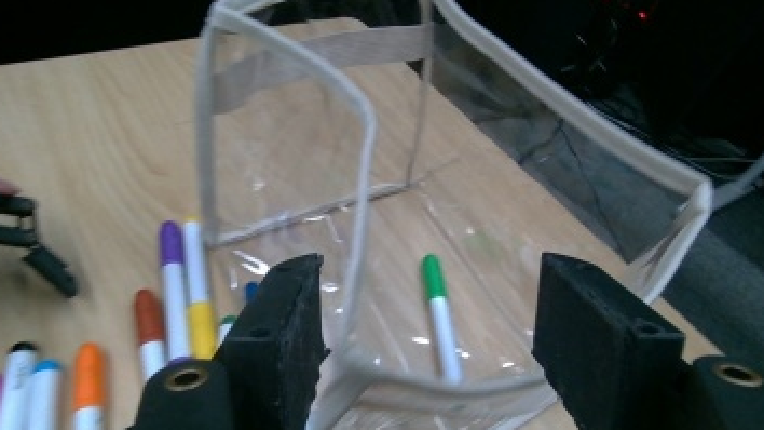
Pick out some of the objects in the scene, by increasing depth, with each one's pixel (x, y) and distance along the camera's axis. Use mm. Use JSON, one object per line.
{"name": "yellow marker", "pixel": [203, 336], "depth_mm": 325}
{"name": "orange marker", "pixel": [147, 310], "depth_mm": 329}
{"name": "purple marker", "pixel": [171, 243], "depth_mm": 367}
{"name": "green marker", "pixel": [432, 273], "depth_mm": 394}

